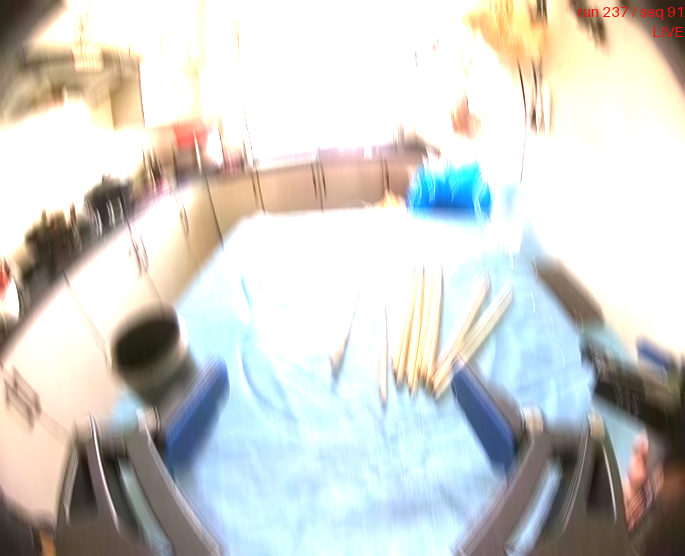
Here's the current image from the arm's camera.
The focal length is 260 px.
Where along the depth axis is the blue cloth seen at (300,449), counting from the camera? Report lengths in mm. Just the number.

192

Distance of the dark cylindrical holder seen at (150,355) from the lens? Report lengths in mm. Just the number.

197

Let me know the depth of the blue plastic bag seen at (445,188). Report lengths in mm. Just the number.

754

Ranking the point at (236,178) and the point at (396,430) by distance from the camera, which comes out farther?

point at (236,178)

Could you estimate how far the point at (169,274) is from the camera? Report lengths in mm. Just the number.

1095

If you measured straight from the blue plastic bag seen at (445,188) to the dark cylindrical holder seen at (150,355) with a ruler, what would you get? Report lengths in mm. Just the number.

851

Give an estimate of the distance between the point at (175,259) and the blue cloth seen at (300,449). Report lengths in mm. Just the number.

1283

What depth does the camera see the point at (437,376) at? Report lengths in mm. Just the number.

244

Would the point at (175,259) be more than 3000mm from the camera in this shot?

no

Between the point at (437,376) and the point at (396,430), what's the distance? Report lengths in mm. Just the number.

74

